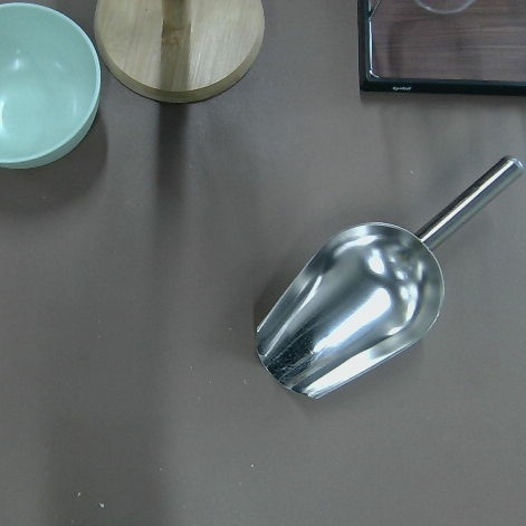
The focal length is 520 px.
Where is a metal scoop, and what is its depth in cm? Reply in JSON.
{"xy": [353, 307], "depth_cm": 39.5}
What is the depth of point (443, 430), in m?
0.403
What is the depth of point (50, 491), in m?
0.394
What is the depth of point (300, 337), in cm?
39.6
